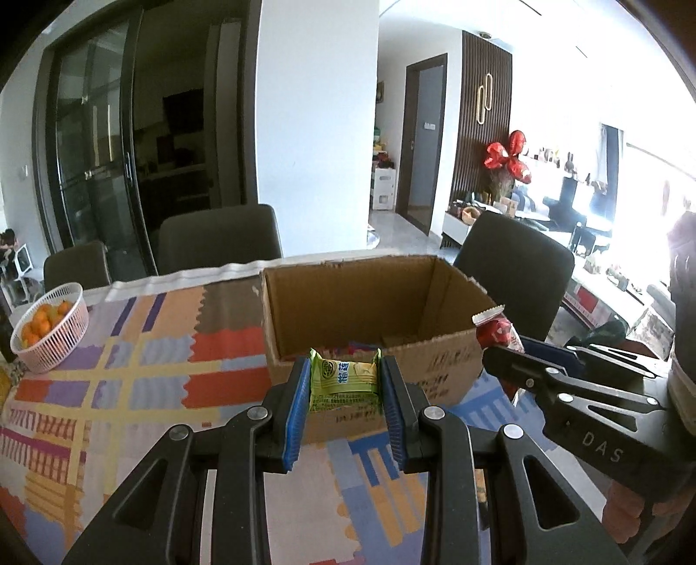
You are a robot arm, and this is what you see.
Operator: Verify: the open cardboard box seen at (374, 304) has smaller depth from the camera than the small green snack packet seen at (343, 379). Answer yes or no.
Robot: No
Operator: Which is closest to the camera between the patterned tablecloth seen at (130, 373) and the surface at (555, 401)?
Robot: The surface at (555, 401)
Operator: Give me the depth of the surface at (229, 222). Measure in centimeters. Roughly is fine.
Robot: 69 cm
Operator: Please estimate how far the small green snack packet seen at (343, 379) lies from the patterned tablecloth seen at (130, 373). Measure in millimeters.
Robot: 418 mm
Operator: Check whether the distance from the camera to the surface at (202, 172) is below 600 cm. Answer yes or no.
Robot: Yes
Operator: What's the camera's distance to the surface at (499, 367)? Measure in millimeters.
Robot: 134 mm
